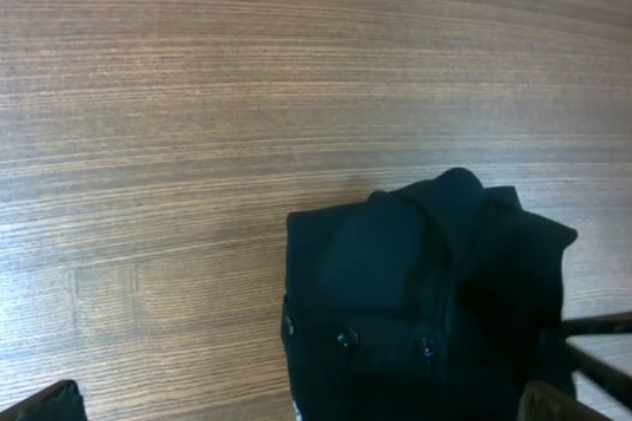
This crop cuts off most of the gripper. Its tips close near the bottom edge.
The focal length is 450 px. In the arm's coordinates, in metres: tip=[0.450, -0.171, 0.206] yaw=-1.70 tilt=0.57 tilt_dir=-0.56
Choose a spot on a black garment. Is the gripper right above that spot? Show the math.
Black garment: at (422, 305)
Where the gripper would land: (219, 311)
Gap right in the image ≈ 0.109 m
Gap up in the image ≈ 0.008 m
Image right, in the arm's axes = (cos(yaw), sin(yaw)) = (cos(-1.70), sin(-1.70)) = (-0.129, -0.992)
Image up, in the arm's axes = (-sin(yaw), cos(yaw)) = (0.992, -0.129)
Move = gap right × image right + gap up × image up = 0.109 × (-0.129, -0.992) + 0.008 × (0.992, -0.129) = (-0.006, -0.109) m
Goal = tip + move = (0.450, -0.171) + (-0.006, -0.109) = (0.444, -0.280) m
Length of the move = √((-0.006)² + (-0.109)²) = 0.109 m
Lined up (within 0.02 m)? 0.109 ≥ 0.02, so no
